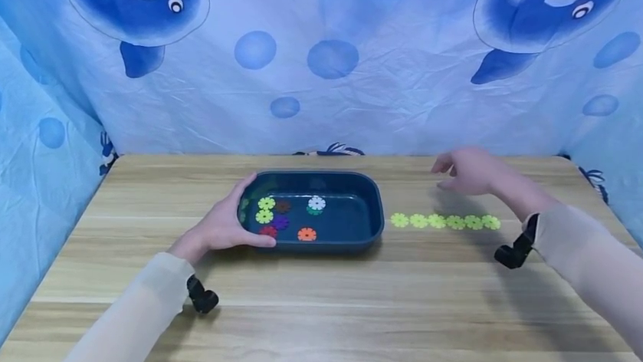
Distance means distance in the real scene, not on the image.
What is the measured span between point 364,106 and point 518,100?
0.281 metres

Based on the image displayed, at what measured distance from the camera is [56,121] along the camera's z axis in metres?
0.602

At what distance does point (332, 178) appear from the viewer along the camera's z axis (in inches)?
28.47

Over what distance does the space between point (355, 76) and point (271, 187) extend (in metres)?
0.289

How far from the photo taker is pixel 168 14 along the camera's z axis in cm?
51.3

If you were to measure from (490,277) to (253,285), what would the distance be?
382mm

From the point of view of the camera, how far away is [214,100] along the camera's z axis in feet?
2.184

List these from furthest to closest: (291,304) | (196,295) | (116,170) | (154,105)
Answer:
(116,170)
(154,105)
(291,304)
(196,295)

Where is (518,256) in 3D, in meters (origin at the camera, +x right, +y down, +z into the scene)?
(0.247, 0.103, 0.476)

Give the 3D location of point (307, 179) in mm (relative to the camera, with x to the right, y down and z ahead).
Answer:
(-29, -5, 722)

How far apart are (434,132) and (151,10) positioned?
578 mm

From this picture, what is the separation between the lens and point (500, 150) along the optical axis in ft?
2.567

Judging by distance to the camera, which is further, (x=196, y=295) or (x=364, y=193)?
(x=364, y=193)

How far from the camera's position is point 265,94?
2.146ft

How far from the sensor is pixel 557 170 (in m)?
0.797

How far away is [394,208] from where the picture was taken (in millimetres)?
695

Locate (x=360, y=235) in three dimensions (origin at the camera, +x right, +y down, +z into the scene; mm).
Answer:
(68, 107, 653)

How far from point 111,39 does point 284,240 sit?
1.572 feet

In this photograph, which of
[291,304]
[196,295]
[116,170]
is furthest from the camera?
[116,170]

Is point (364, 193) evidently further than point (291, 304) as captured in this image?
Yes

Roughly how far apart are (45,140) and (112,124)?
0.509 ft

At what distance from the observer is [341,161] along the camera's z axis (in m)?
0.787
